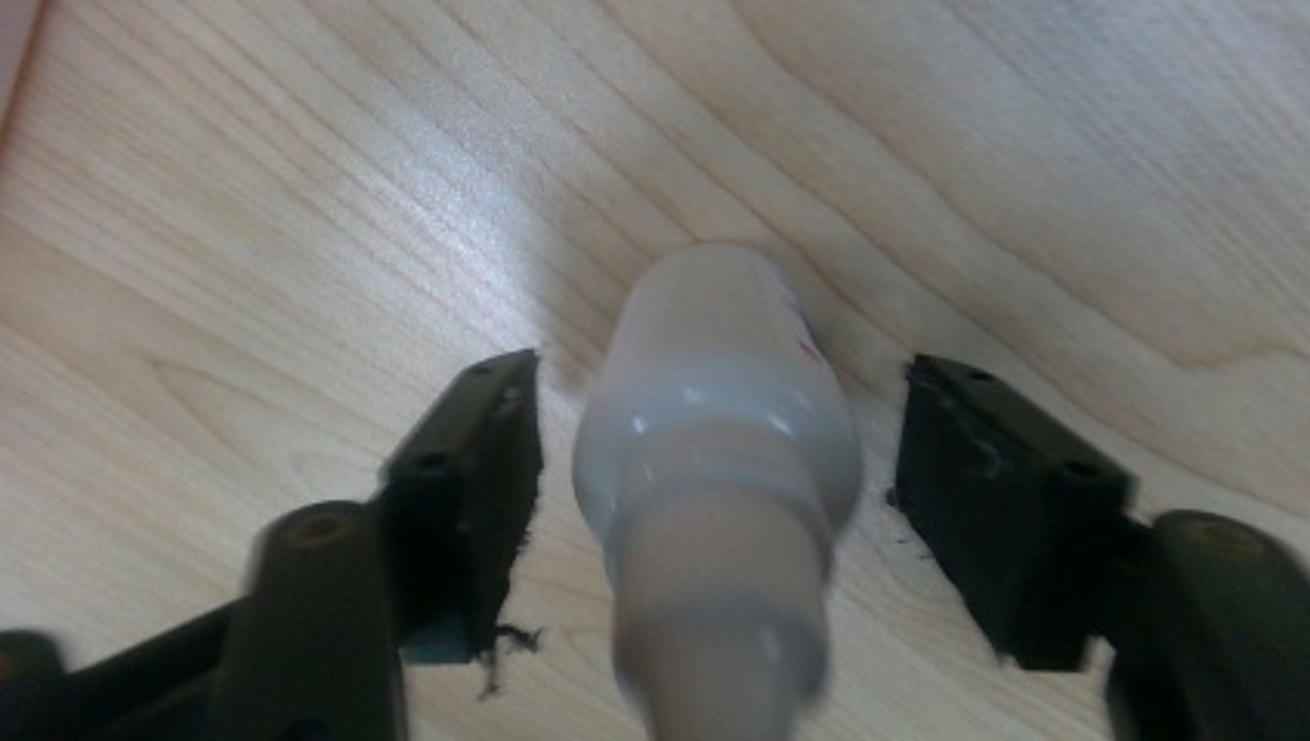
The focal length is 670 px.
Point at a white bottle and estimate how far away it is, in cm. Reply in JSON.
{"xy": [715, 455], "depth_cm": 6.1}
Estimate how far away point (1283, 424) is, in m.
0.117
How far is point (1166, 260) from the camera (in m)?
0.107
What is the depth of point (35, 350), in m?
0.128
